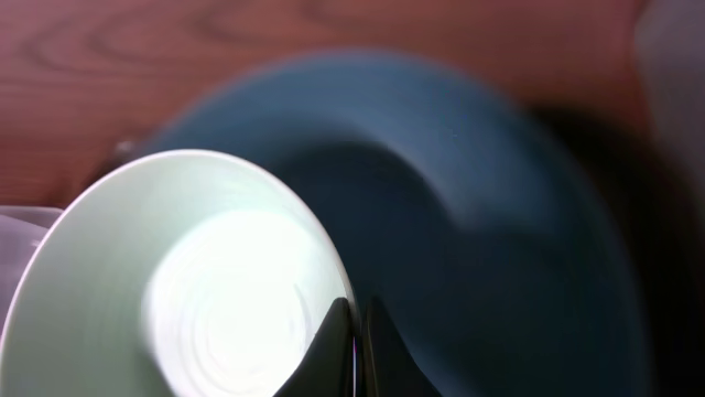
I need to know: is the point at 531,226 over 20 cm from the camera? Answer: Nope.
